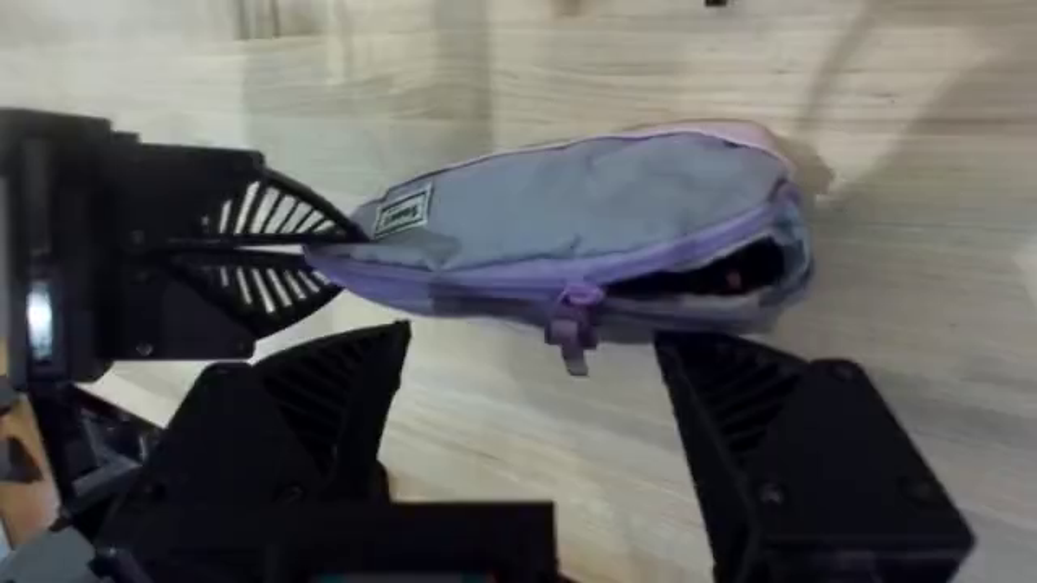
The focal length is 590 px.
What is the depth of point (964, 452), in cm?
23.2
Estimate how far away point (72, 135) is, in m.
0.21
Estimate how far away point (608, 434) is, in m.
0.32
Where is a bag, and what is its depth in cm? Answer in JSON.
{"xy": [610, 235], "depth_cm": 19.0}
